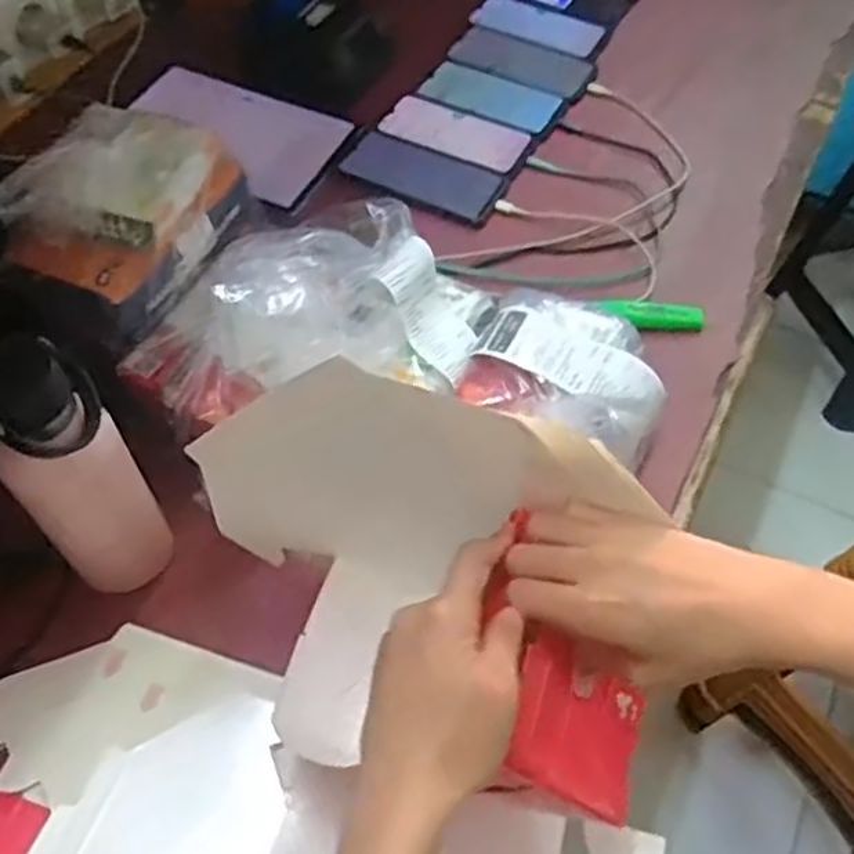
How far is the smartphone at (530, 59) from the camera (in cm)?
97.2
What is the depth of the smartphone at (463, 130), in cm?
90.3
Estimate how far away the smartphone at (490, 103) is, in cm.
94.2
